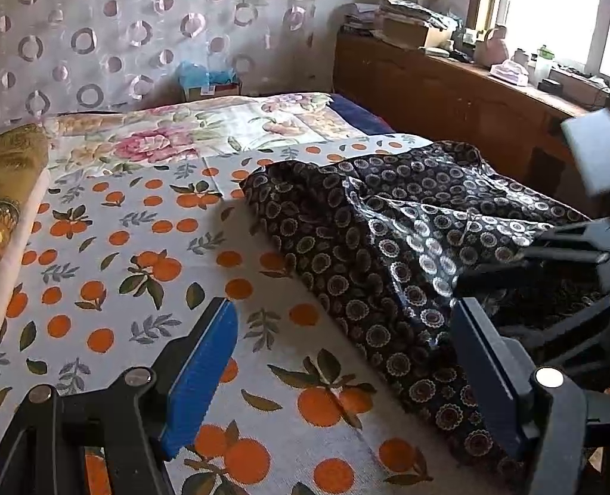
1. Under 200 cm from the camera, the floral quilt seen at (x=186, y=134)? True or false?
true
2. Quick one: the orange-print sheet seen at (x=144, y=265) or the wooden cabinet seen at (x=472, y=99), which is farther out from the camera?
the wooden cabinet
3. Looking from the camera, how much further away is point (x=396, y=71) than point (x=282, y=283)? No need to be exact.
roughly 151 cm
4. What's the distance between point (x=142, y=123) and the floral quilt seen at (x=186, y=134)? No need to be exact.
roughly 22 cm
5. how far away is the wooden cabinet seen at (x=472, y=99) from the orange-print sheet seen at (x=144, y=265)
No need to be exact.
roughly 161 cm
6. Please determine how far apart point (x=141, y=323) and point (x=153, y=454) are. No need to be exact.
roughly 19 cm
